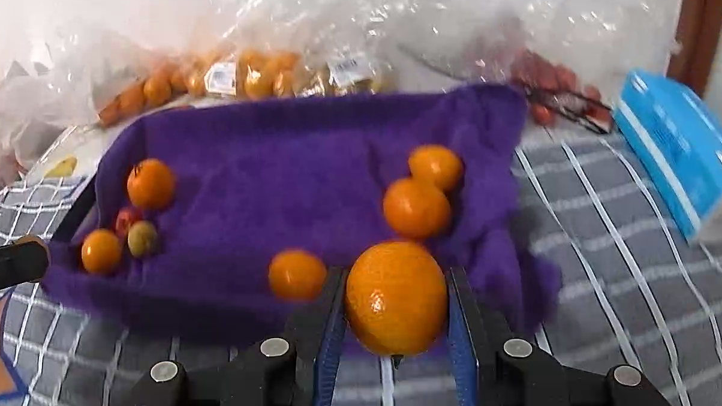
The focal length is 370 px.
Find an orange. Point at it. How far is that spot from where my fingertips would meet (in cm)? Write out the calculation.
Where the fingertips would meet: at (399, 286), depth: about 12.9 cm
Orange: at (397, 304), depth: about 9.8 cm
Ahead = object depth - fingertip depth = 9.8 - 12.9 = -3.1 cm
Right of the fingertips: about -0.1 cm
Down from the fingertips: about -0.3 cm
Total distance = sqrt(ahead^2 + right^2 + down^2) = sqrt((-3.1)^2 + (-0.1)^2 + (-0.3)^2) = 3.1 cm
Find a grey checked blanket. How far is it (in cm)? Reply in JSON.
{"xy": [614, 234], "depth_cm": 22.1}
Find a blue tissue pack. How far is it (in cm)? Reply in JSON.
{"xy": [713, 191], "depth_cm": 17.7}
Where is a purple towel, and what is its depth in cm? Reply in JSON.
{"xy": [270, 177], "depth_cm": 28.2}
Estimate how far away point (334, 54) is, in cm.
36.4
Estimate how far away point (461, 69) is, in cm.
34.3
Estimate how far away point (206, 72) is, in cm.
40.3
